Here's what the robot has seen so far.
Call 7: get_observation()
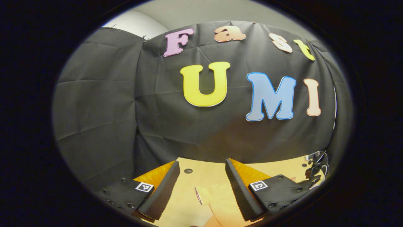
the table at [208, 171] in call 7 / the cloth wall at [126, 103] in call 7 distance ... 96.9 centimeters
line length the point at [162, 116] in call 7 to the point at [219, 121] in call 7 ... 46.2 centimeters
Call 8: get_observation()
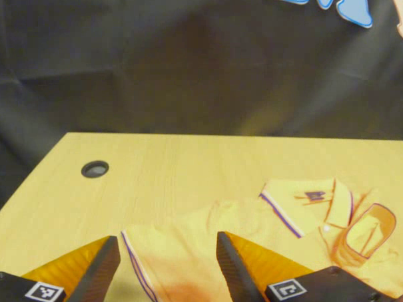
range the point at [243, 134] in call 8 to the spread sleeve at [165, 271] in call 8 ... 39.7 centimeters
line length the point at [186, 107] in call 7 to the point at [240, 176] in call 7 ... 65.9 centimeters
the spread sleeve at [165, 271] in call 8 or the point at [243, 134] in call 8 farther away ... the point at [243, 134] in call 8
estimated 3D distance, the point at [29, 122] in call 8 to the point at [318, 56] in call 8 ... 79.9 centimeters
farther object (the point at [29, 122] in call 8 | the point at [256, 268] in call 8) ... the point at [29, 122] in call 8
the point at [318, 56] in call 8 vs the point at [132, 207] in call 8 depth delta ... 11.0 centimeters
